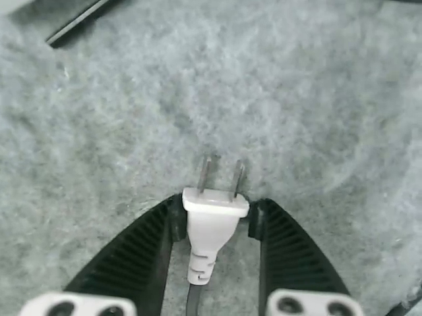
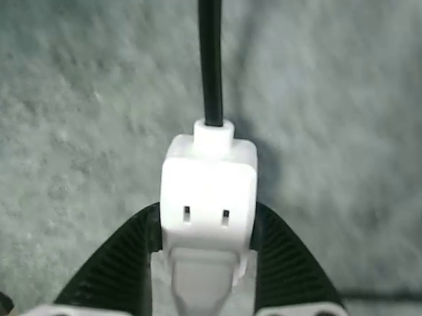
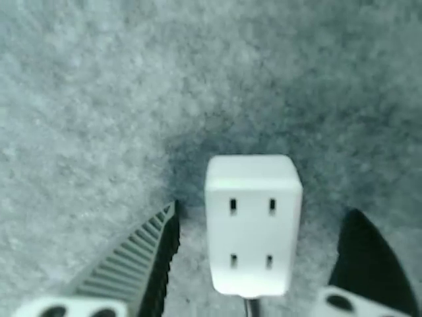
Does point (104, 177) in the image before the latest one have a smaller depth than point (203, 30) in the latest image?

Nope.

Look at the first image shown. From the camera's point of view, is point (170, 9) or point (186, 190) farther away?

point (186, 190)

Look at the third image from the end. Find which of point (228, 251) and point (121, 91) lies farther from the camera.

point (228, 251)

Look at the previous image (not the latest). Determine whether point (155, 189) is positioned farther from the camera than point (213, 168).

Yep.

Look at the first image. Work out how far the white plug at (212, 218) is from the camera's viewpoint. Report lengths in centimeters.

11.1

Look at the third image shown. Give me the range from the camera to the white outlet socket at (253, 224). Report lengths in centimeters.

9.7

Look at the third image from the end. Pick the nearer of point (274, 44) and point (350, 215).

point (274, 44)

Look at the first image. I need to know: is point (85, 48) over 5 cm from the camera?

Yep.

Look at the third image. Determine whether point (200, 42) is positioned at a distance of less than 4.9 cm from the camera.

Nope.

